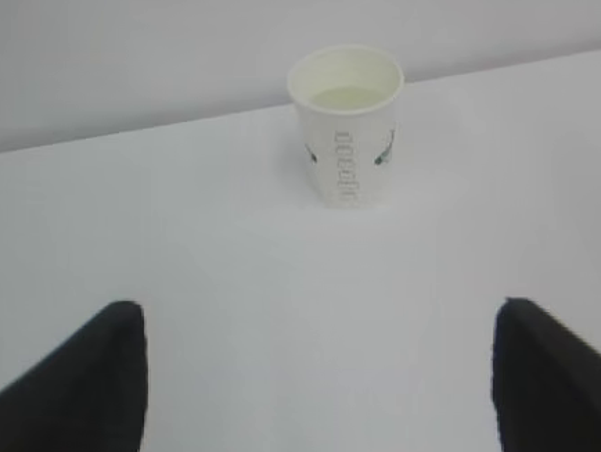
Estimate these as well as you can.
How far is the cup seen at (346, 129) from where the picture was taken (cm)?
47.7 cm.
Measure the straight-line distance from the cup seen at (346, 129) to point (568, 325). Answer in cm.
20.0 cm.
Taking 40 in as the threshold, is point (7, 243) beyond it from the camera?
Nope.
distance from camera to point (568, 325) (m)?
0.469 m.
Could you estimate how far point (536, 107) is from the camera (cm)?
62.8 cm.
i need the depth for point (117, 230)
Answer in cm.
57.8 cm.
